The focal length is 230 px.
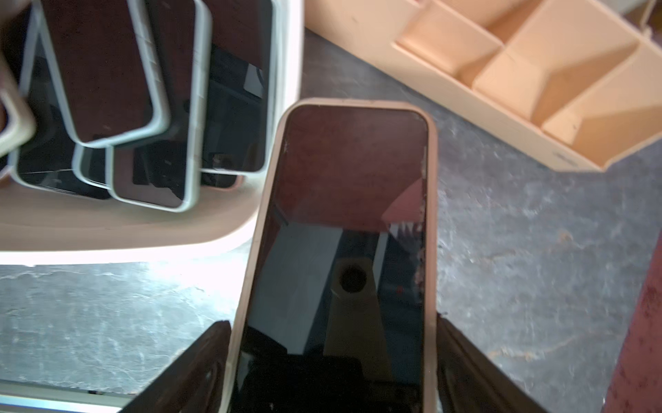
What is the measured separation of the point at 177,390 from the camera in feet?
0.21

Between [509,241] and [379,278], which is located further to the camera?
[509,241]

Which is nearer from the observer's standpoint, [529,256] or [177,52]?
[177,52]

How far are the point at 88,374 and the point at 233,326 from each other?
27.9 centimetres

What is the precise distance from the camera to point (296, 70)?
15.1 centimetres

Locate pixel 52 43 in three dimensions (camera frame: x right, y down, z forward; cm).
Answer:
(-19.8, -10.9, 16.7)

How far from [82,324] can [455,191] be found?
1.341ft

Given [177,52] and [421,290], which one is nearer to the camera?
[421,290]

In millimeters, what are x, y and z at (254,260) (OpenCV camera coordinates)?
(-29, 21, 94)

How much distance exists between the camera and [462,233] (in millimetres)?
269

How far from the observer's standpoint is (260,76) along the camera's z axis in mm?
202

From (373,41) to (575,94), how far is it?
0.18 meters

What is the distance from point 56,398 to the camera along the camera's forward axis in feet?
0.76

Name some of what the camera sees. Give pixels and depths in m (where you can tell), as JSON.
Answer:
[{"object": "bench", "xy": [537, 250], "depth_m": 0.284}, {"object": "phone", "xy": [339, 214]}]

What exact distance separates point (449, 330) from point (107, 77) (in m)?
0.26

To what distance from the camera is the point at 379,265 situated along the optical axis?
3.56 inches

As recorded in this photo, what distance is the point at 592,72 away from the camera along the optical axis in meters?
0.19

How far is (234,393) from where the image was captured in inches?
3.17
